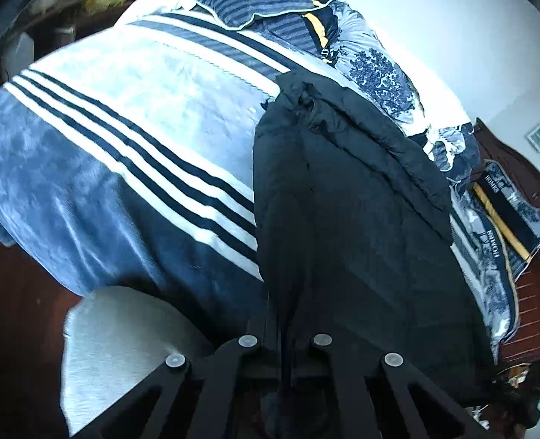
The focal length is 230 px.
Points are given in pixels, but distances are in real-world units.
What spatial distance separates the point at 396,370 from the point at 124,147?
0.31m

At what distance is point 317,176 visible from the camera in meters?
0.30

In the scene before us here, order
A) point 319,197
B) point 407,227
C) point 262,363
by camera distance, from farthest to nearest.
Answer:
point 407,227 > point 319,197 > point 262,363

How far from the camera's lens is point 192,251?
203 mm

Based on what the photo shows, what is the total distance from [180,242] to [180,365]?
149 millimetres

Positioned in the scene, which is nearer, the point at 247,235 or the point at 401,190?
the point at 247,235

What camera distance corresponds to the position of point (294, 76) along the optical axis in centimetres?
34.5

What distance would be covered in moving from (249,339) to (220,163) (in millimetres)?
225

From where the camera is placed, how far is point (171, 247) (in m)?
0.19

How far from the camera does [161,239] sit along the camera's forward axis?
0.19 m

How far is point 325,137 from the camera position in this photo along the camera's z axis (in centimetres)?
34.5

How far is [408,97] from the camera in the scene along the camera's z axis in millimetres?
714

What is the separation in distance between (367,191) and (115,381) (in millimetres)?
378

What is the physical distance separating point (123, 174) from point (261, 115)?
23.7cm

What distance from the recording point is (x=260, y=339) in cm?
8.7

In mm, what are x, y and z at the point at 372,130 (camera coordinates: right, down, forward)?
(175, -157, 349)

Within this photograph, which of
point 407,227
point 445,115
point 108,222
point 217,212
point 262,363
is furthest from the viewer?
point 445,115

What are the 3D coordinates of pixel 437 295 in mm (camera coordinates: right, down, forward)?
(325, 142, 342)

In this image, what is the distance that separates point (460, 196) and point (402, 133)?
78.9 centimetres

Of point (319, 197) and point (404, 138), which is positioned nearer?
point (319, 197)

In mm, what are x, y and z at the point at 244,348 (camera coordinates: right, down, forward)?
(-10, 49, 78)

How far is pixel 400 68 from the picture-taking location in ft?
2.22

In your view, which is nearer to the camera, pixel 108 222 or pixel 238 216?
pixel 108 222
